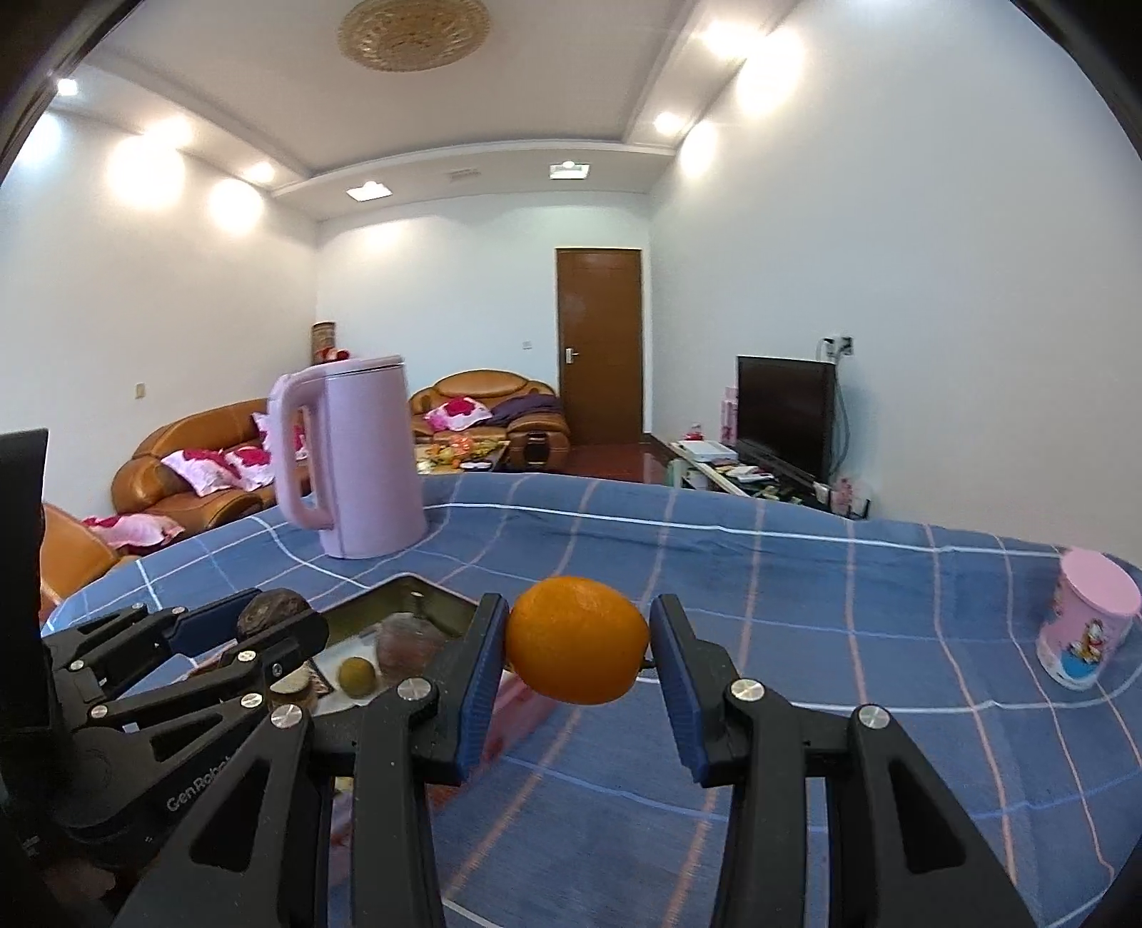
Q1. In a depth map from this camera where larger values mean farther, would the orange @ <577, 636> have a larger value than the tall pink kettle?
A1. No

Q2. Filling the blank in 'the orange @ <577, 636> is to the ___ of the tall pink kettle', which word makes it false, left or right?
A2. Left

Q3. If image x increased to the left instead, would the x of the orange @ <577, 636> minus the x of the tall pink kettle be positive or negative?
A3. Negative

